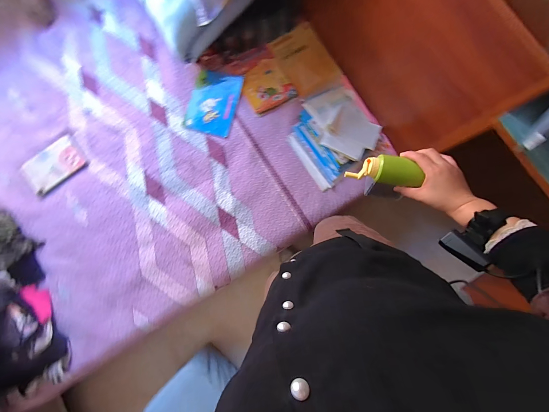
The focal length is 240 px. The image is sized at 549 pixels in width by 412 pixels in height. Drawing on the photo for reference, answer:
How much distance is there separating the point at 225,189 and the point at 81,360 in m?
0.932

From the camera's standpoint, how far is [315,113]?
3.450 feet

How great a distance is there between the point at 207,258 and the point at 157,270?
8.63 inches

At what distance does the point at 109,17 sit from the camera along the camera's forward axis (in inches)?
43.65

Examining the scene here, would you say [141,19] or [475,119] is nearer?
[475,119]

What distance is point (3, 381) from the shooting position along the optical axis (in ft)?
2.633

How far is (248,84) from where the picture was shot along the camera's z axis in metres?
1.072

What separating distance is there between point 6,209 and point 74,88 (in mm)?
588

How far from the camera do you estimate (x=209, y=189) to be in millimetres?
1027

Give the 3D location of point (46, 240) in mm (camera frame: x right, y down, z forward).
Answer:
(-960, 147, 1002)

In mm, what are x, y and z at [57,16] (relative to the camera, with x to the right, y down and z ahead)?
(-992, -867, 1085)

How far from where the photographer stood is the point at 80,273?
3.312 feet

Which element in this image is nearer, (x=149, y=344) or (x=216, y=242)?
(x=216, y=242)

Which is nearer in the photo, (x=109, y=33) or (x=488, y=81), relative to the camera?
(x=488, y=81)

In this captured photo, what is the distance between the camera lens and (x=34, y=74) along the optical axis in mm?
1079

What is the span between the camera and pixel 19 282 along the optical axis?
37.04 inches

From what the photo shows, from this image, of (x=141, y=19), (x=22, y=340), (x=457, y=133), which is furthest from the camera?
(x=141, y=19)

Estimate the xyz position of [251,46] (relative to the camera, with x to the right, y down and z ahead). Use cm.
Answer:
(-10.7, -72.5, 108.0)

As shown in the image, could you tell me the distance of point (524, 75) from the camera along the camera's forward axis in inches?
20.18

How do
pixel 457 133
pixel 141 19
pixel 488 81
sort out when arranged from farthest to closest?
pixel 141 19 > pixel 457 133 > pixel 488 81

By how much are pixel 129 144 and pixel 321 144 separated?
0.847 meters

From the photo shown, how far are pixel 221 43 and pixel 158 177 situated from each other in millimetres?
631

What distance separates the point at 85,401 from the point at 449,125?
203.0 centimetres
